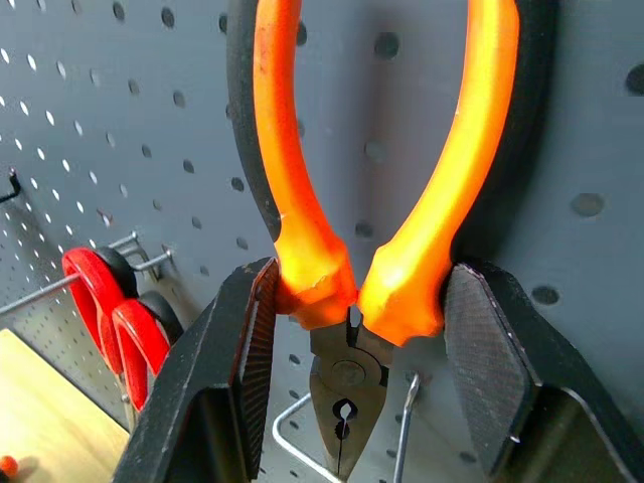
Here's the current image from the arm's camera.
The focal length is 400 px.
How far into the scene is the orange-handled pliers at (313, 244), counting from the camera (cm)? approximately 8.6 cm
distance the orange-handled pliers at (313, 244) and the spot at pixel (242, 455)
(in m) approximately 0.042 m
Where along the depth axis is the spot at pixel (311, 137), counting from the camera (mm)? approximately 113 mm
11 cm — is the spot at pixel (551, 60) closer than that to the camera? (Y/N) Y
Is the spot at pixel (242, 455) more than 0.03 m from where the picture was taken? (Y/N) Y
